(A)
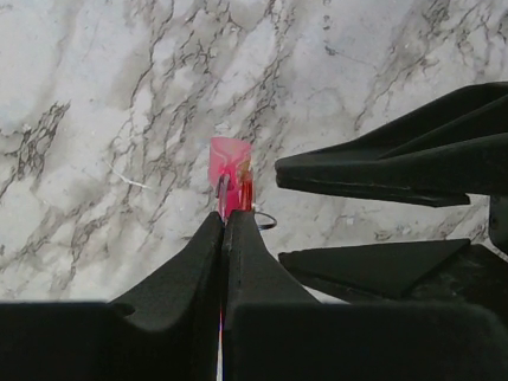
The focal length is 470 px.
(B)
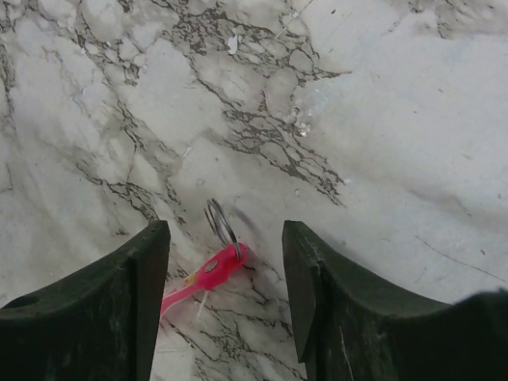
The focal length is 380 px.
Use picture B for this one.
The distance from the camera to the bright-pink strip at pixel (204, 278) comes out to 17.4 cm.
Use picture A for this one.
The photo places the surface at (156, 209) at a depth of 36.0 cm.
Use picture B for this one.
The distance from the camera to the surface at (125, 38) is 20.2 cm.
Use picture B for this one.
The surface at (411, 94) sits 16.0 cm from the camera.
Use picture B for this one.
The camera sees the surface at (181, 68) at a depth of 19.2 cm.
